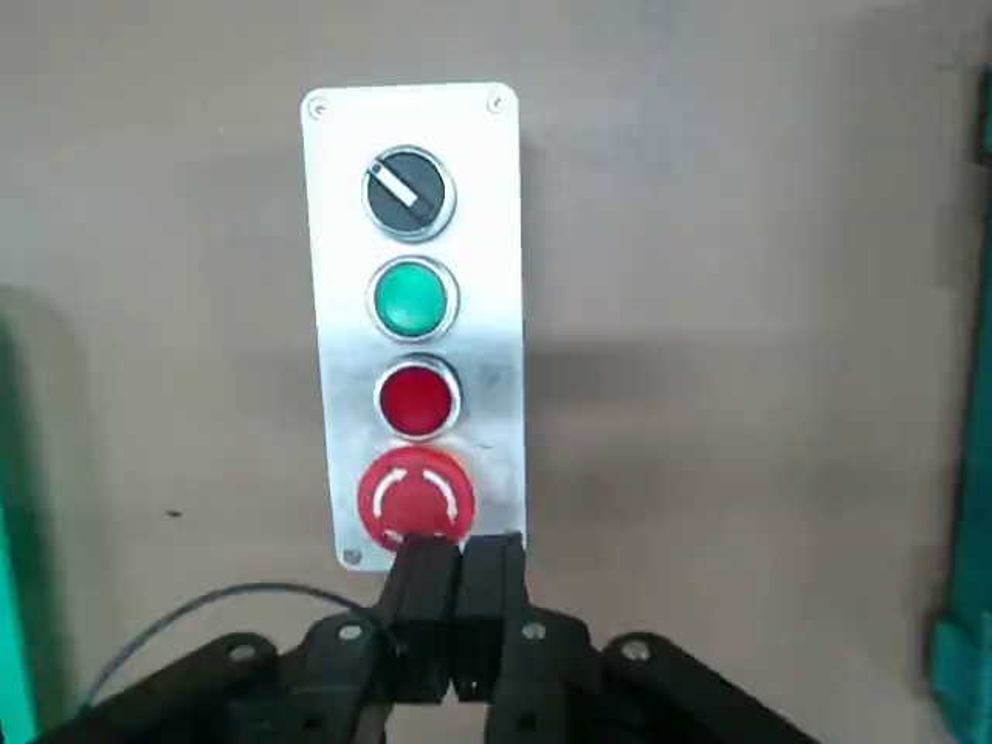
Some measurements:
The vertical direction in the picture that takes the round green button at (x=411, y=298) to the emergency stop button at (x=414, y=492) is down.
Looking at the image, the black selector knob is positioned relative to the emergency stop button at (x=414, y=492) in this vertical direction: up.
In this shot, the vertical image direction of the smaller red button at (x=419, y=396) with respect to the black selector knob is down.
